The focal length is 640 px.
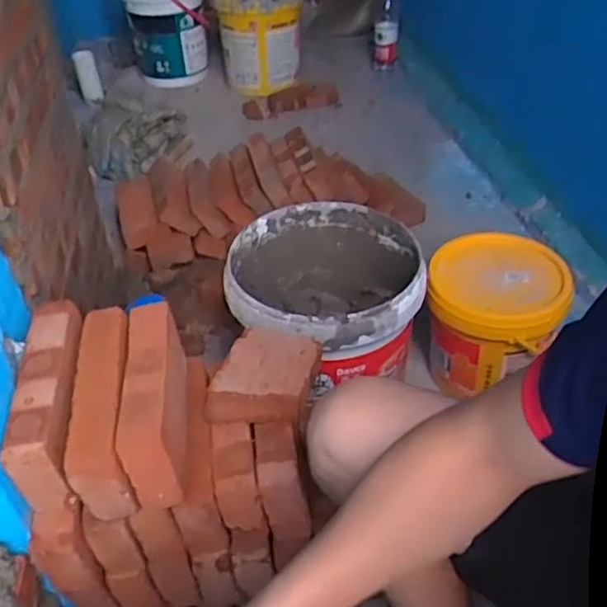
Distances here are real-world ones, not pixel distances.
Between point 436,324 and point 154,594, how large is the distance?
618 mm

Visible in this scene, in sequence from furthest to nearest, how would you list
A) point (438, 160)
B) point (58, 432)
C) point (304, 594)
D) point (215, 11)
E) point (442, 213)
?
point (215, 11)
point (438, 160)
point (442, 213)
point (58, 432)
point (304, 594)

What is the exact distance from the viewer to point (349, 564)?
0.488 meters

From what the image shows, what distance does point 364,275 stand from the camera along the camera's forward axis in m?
1.196

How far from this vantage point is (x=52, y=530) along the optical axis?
664 mm

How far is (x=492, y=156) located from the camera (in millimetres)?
1813

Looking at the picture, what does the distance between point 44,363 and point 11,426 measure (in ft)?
0.260

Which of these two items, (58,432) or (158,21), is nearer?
(58,432)

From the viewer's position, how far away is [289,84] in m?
2.308

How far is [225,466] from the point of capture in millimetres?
709

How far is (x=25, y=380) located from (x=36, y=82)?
0.485m

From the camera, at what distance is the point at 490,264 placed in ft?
3.789

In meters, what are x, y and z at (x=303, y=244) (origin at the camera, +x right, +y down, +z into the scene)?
(-0.001, -0.107, 1.166)

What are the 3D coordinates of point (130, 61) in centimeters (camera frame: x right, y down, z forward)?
(-65.9, -92.3, 245.6)

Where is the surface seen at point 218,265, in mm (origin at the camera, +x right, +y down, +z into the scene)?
(-209, -94, 1577)

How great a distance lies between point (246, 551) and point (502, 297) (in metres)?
0.593

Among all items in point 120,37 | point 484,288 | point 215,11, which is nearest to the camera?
point 484,288

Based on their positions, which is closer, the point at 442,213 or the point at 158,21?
the point at 442,213

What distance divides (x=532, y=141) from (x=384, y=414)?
4.401 feet

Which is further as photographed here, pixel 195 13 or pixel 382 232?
pixel 195 13

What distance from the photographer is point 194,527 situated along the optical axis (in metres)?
0.711

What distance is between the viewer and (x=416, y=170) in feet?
6.439

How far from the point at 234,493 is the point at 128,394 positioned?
157 mm
